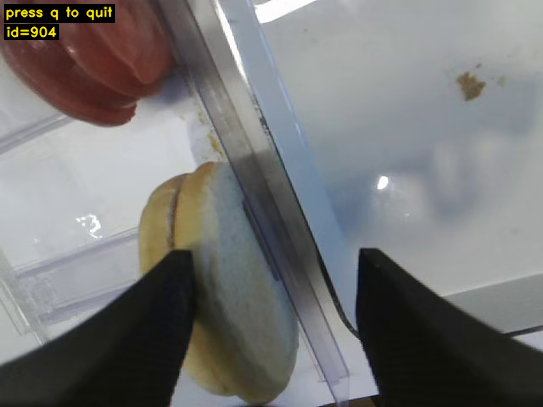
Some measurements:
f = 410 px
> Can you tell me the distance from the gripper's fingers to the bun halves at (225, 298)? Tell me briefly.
The distance from the fingertips to the bun halves at (225, 298) is 0.8 inches.
